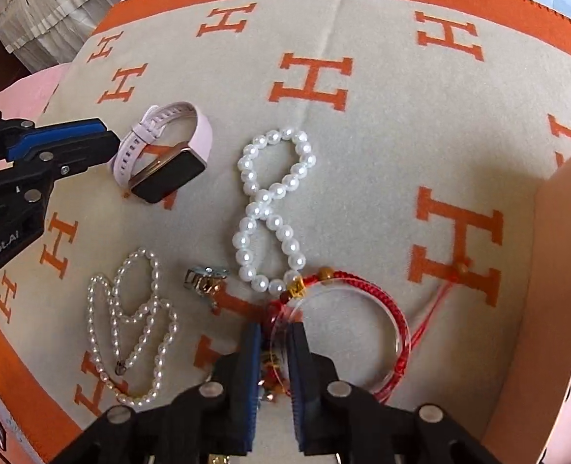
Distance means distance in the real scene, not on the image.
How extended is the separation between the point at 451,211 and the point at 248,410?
118mm

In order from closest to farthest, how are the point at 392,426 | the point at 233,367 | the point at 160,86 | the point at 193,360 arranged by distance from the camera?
the point at 392,426, the point at 233,367, the point at 193,360, the point at 160,86

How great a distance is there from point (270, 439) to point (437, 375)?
3.23 inches

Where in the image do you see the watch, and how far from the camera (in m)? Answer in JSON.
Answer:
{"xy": [168, 159], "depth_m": 0.144}

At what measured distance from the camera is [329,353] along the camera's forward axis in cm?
12.2

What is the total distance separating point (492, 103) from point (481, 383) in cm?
14.8

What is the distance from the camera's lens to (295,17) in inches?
7.25

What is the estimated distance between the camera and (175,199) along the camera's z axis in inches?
6.44

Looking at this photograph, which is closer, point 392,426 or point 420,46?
point 392,426

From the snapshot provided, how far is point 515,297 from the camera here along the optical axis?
10.6cm

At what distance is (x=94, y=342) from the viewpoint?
153mm

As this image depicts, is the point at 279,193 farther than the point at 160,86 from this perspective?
No

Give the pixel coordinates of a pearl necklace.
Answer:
[134, 322]

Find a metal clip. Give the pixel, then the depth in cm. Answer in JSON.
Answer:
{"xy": [204, 280], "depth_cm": 13.3}

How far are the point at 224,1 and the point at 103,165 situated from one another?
186mm

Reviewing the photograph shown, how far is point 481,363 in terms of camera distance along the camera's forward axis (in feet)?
0.34

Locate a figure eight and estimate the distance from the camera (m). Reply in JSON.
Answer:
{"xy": [271, 213], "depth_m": 0.145}

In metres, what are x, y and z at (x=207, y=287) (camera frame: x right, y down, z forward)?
(-0.036, 0.026, 0.134)

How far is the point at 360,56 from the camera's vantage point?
6.29 inches

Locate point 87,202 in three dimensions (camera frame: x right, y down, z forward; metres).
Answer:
(-0.145, -0.024, 0.186)

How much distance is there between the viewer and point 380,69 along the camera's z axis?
0.505 ft

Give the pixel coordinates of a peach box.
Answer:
(567, 287)
